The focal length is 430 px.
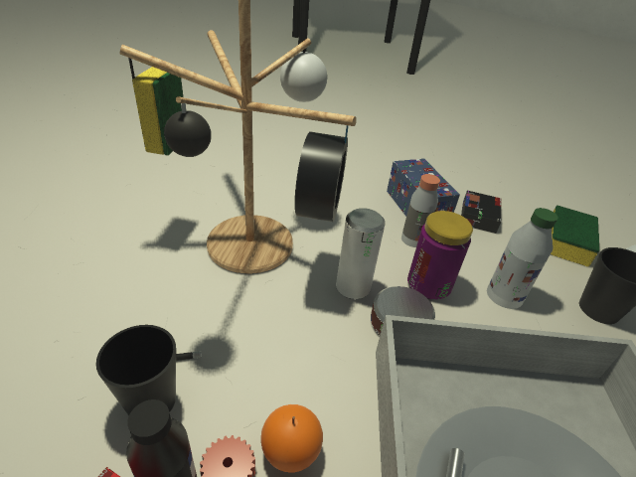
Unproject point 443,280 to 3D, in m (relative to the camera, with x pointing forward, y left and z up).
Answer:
(0.621, -0.181, -0.061)

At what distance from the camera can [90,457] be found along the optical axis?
1.445ft

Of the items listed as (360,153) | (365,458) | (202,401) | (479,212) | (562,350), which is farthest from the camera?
(360,153)

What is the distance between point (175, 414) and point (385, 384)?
23.7cm

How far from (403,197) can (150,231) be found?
459 mm

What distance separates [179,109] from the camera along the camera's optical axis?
593 mm

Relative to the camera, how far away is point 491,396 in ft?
1.737

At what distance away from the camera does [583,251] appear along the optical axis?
731 mm

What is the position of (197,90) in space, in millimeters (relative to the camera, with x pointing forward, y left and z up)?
(1217, 341, 417)

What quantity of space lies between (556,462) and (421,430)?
143mm

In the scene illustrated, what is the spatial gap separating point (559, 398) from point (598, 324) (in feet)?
0.572

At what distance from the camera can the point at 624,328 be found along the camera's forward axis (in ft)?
2.096

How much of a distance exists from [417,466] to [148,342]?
31.3 cm

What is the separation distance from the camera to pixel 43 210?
747 mm

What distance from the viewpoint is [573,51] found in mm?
1918

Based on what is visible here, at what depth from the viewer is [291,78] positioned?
58.1 centimetres

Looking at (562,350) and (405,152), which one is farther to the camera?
(405,152)

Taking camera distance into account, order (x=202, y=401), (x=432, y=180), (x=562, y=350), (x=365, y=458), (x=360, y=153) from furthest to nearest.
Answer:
(x=360, y=153)
(x=432, y=180)
(x=562, y=350)
(x=202, y=401)
(x=365, y=458)

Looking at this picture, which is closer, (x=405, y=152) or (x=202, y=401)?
(x=202, y=401)

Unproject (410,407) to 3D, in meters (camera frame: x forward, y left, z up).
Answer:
(0.508, -0.110, -0.200)

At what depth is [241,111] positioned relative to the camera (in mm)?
544

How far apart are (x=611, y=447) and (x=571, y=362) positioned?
0.325 feet
